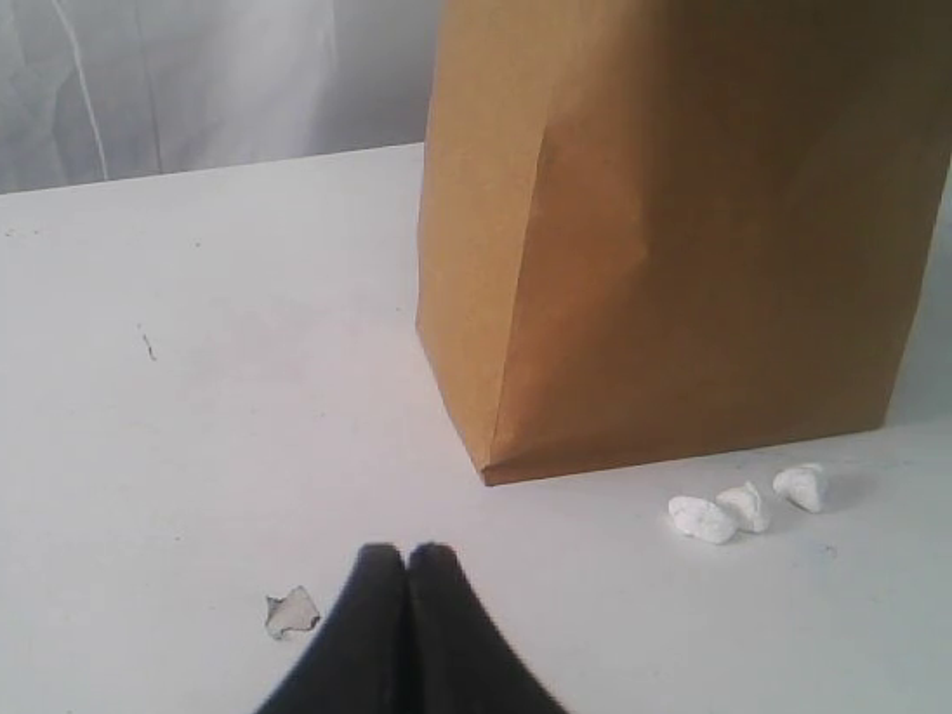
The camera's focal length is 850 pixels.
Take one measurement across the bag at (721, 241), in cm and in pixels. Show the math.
Actual size ≈ 23.0 cm
Endpoints: (419, 241), (930, 241)
Size in pixels = 930 - 419 = 511 px
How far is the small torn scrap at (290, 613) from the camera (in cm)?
31.7
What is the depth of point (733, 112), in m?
0.298
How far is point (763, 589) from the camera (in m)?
0.344
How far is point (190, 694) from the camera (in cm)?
30.1
